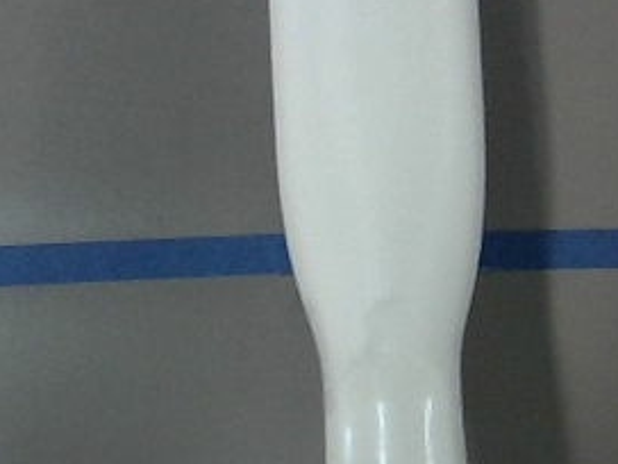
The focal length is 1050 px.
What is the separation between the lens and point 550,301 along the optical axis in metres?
0.26

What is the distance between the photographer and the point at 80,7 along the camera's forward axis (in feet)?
0.88

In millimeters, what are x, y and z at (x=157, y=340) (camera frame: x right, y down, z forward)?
(-38, 27, 261)

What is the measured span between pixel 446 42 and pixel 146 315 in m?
0.12

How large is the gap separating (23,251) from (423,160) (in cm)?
12.8

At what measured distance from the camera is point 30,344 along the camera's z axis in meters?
0.26

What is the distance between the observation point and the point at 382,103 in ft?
0.57

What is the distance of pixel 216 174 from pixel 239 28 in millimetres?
36

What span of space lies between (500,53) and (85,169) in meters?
0.11

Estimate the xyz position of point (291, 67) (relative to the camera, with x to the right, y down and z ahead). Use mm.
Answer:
(-3, -28, 182)

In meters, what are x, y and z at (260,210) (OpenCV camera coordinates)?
(-0.012, -0.005, 0.264)

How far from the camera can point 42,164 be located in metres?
0.26

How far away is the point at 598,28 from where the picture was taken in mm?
269

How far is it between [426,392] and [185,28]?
0.458 feet

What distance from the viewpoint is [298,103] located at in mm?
179

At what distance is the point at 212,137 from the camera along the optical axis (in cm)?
26.6

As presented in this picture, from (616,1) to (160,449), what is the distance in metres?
0.16

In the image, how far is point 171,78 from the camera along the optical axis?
0.27 m
